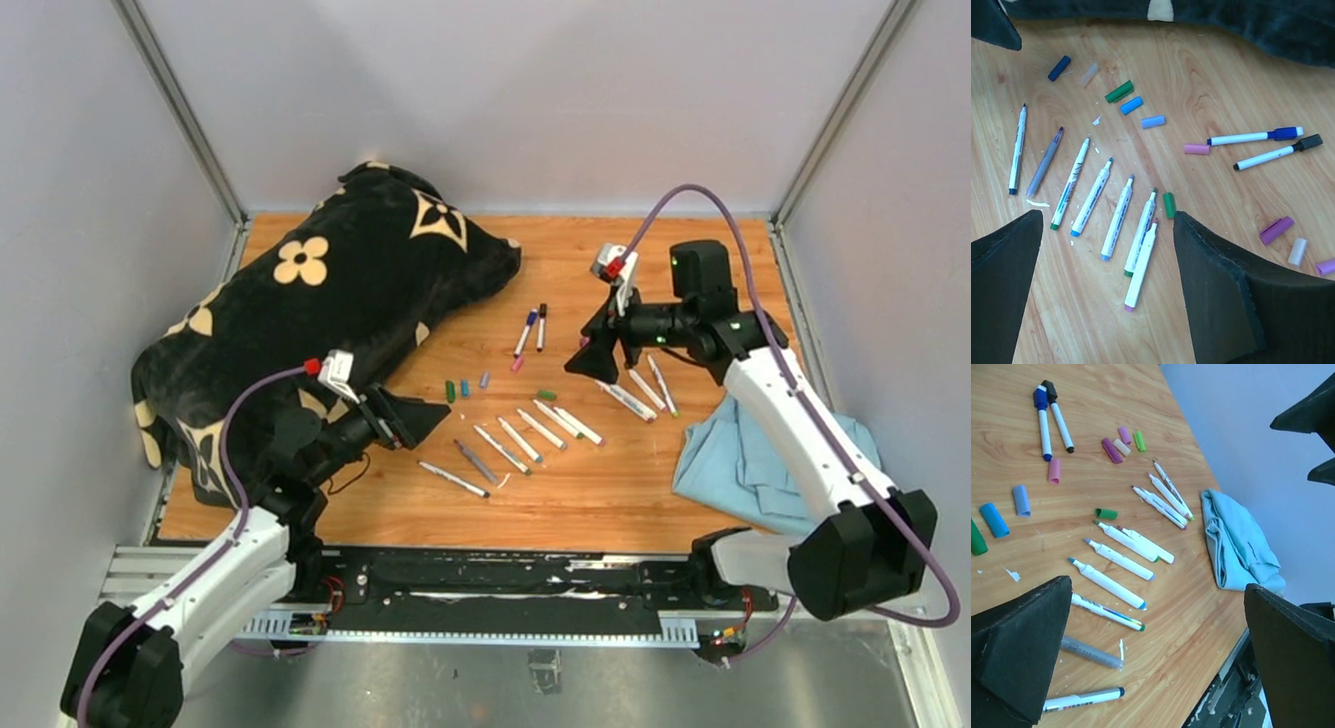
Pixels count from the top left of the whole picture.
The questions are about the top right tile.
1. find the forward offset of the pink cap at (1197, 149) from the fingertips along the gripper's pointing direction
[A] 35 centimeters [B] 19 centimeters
[B]
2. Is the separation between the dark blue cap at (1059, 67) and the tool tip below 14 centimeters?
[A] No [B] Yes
[A]
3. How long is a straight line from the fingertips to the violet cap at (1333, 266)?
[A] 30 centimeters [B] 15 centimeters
[A]
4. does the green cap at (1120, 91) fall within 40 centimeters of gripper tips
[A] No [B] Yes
[B]
